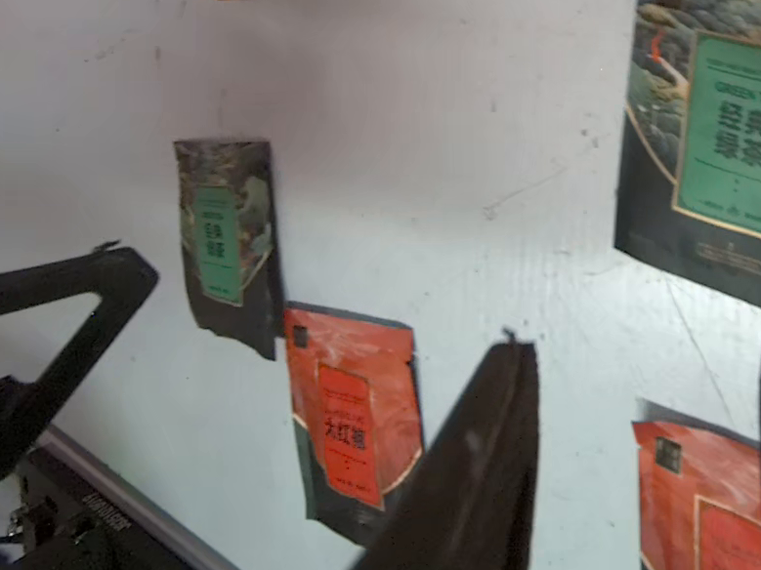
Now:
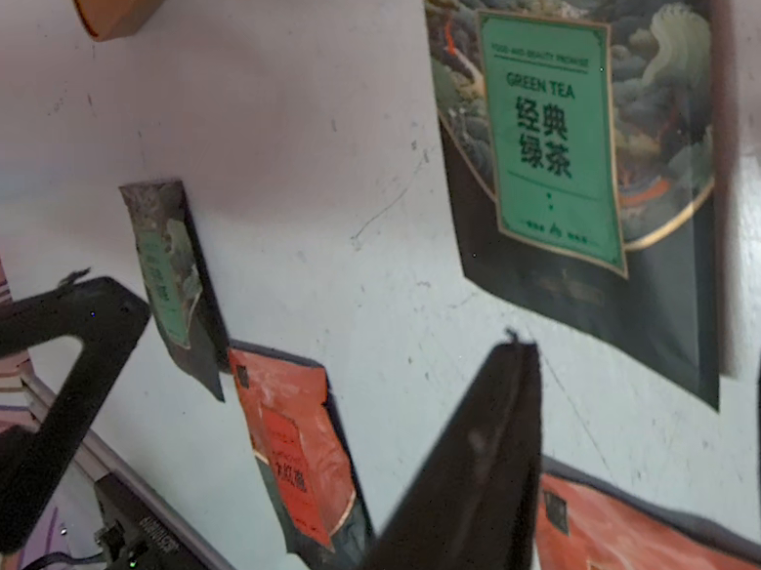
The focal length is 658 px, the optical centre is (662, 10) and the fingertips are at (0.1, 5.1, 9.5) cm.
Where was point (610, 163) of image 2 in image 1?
out of view
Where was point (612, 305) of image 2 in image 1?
out of view
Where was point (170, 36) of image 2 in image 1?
[295, 6]
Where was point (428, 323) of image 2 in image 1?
[557, 288]
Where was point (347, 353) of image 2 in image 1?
[446, 315]
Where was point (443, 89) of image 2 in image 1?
[638, 88]
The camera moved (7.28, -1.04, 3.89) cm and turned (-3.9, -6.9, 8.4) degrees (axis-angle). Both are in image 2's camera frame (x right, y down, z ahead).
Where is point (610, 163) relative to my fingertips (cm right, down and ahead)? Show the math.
Same point in image 1: out of view, so can't triangulate
Estimated depth ≈ 13.7 cm
Right of the camera ≈ -1.1 cm
Down from the camera ≈ 3.0 cm
Offset = (right, down, depth) - fingertips = (-1.1, 3.0, 13.7) - (0.1, 5.1, 9.5) = (-1.2, -2.1, 4.2) cm
Between the fingers? no
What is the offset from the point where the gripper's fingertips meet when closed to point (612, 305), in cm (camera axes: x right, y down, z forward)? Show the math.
Same point in image 1: out of view, so can't triangulate
Estimated depth ≈ 14.7 cm
Right of the camera ≈ -1.1 cm
Down from the camera ≈ 6.1 cm
Offset = (right, down, depth) - fingertips = (-1.1, 6.1, 14.7) - (0.1, 5.1, 9.5) = (-1.2, 1.0, 5.2) cm
Between the fingers? no
